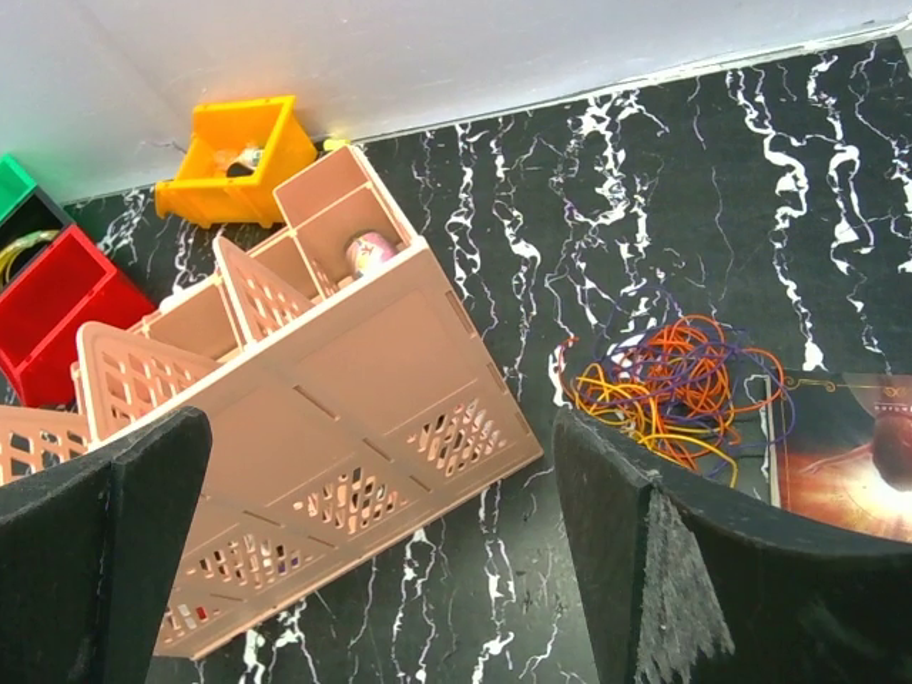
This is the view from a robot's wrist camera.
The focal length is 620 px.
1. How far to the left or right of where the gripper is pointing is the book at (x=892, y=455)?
Right by 31.1 cm.
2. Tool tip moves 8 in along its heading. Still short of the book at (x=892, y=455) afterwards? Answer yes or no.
No.
